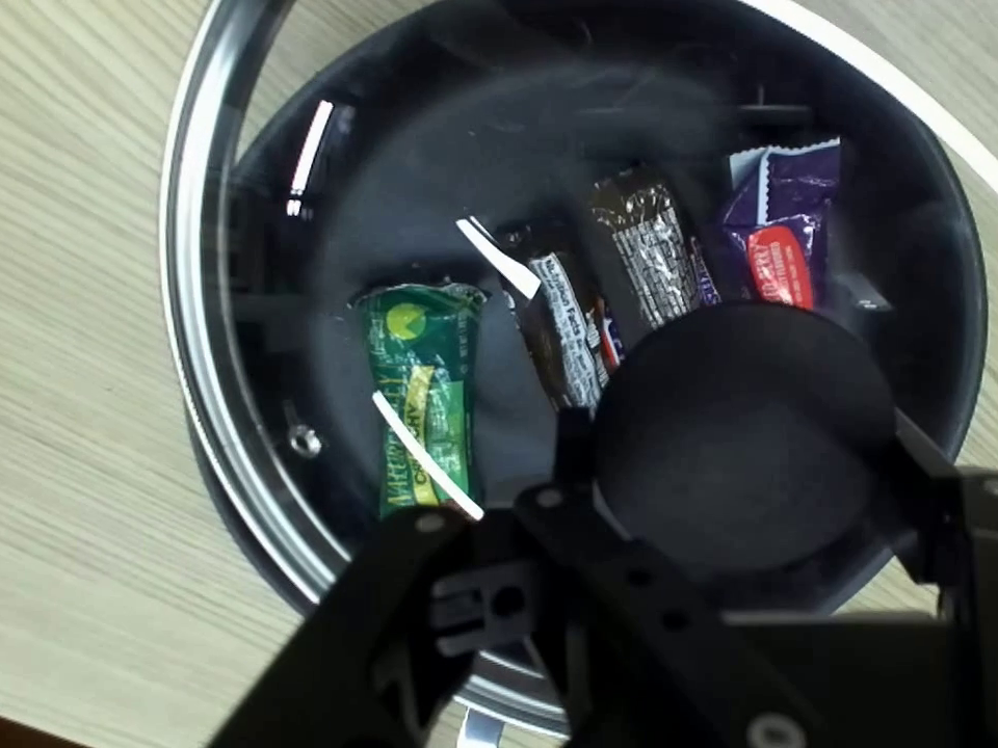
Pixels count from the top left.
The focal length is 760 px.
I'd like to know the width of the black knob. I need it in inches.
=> Roughly 2 in
